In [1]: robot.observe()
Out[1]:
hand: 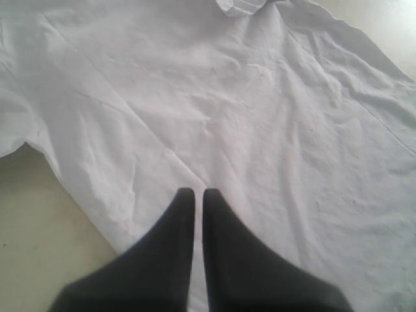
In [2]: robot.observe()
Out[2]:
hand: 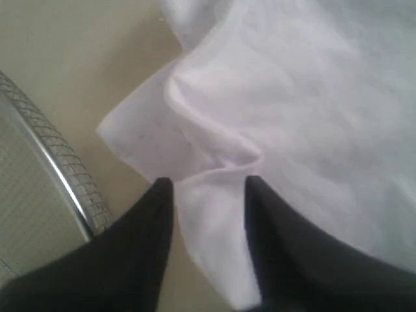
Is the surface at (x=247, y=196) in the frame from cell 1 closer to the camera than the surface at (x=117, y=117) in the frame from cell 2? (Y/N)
N
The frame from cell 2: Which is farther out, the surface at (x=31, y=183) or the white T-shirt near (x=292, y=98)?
The surface at (x=31, y=183)
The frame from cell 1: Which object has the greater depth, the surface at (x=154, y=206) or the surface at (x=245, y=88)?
The surface at (x=245, y=88)
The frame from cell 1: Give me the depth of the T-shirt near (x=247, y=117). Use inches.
15.5 inches
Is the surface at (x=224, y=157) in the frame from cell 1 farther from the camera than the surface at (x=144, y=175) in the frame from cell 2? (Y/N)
Y
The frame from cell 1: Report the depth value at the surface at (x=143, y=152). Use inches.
13.6 inches
